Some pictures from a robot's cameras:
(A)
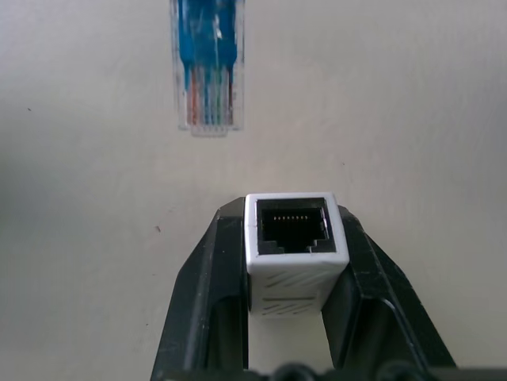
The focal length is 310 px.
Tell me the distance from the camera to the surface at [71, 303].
9.0 cm.
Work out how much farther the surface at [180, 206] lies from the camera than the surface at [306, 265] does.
By about 3.7 cm.
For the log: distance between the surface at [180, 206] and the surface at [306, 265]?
I get 5.3 cm.
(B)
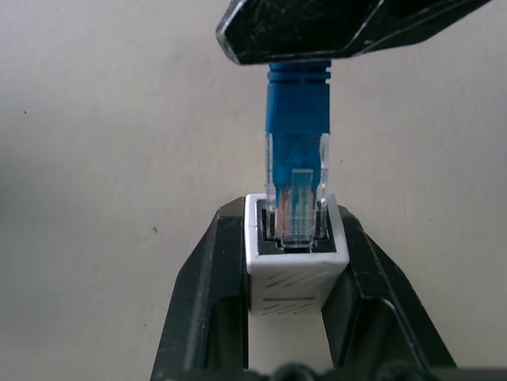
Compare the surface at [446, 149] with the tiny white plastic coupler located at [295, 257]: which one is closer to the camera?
The nearer one is the tiny white plastic coupler located at [295, 257].
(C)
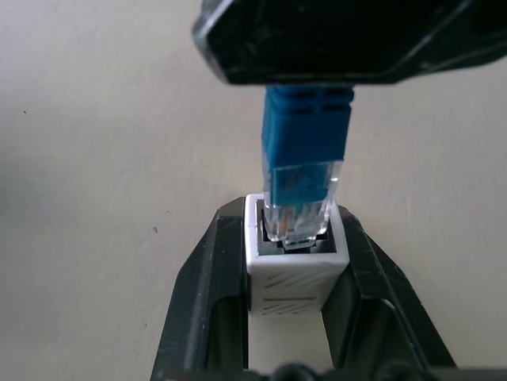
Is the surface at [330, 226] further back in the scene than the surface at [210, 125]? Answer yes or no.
no
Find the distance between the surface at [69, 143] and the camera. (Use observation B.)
The camera is 10.9 cm from the surface at [69, 143].
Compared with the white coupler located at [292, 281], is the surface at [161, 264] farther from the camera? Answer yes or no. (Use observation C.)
yes
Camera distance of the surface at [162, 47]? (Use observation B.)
12.5 cm or so.
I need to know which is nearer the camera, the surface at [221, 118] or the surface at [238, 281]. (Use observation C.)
The surface at [238, 281] is in front.
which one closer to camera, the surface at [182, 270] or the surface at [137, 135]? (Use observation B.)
the surface at [182, 270]
